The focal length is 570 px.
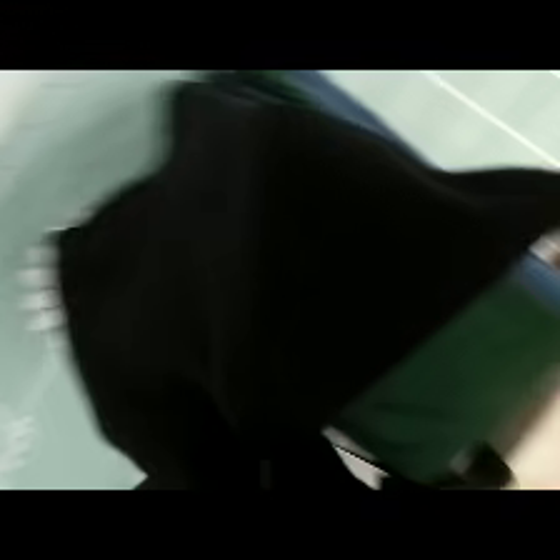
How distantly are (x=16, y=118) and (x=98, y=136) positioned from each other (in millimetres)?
65

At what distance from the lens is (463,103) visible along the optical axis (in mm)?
465

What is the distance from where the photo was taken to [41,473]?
51.5 centimetres

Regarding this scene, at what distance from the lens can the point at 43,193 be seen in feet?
1.542

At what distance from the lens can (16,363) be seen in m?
0.497

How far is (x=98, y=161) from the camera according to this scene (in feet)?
1.538

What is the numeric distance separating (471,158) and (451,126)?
0.031 meters

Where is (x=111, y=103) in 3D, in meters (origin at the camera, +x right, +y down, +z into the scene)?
(-0.107, -0.168, 0.464)

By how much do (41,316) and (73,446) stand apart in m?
0.121

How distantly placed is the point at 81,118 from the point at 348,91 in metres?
0.217

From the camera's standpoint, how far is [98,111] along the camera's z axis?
1.523ft

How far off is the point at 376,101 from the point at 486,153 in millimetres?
100

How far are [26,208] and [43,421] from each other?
7.31 inches

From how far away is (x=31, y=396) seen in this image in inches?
19.80

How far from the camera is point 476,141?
46.8cm

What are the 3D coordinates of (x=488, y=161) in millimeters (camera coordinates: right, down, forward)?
(201, -123, 470)

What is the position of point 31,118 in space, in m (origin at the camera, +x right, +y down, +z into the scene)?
(-0.170, -0.154, 0.461)

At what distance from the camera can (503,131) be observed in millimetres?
467
